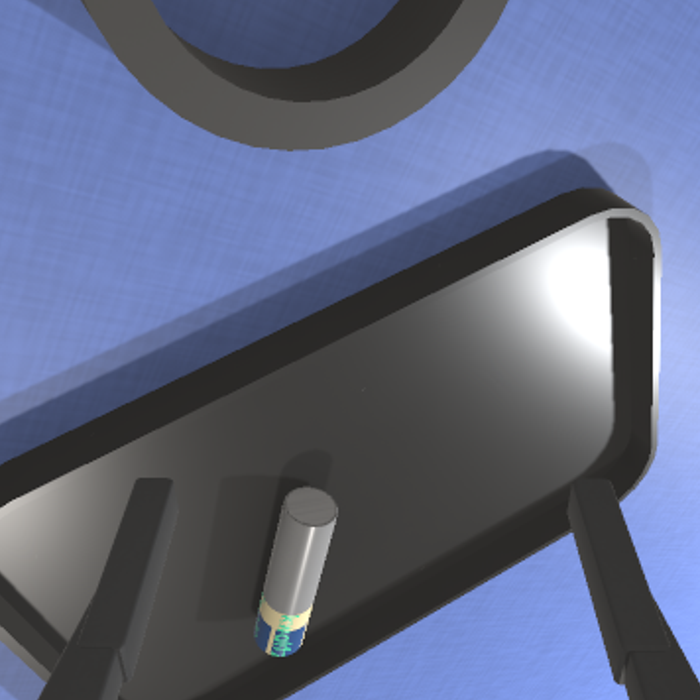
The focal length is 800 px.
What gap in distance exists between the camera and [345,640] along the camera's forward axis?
33.2cm

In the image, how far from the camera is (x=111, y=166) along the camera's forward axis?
0.187m

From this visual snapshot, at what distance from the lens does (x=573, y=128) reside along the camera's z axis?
238 millimetres

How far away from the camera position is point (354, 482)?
286mm

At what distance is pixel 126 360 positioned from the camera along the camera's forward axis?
0.221 m

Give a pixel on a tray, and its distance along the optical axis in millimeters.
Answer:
[364, 425], 271 millimeters

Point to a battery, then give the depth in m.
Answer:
(293, 569), 0.272 m

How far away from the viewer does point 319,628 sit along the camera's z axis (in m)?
0.329

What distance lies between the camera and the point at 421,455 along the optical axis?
29.3cm

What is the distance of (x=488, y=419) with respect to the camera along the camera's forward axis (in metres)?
0.297
